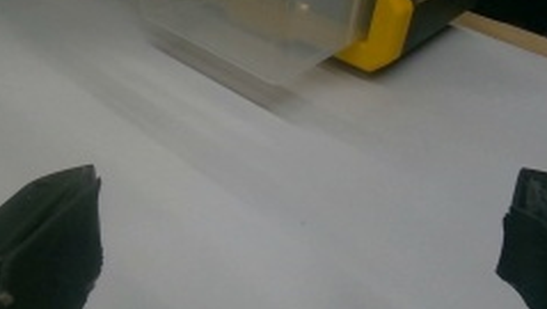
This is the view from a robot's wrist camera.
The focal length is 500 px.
1. How far off is pixel (456, 49) from whoever took this picture, in millimetres? Just the number.
377
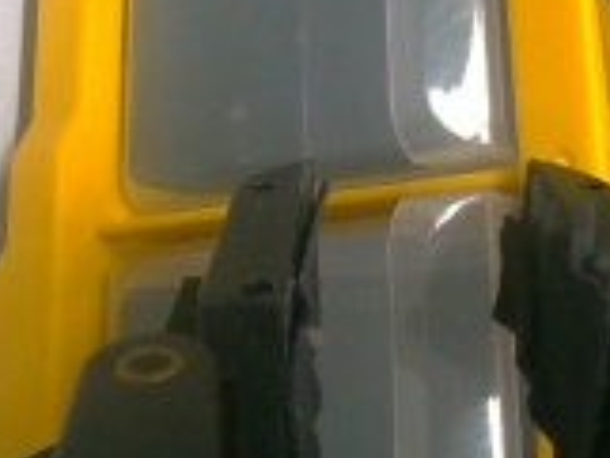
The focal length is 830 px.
2. How far off is pixel (422, 414) from whoever took this picture, in millimetres? Just the number.
111
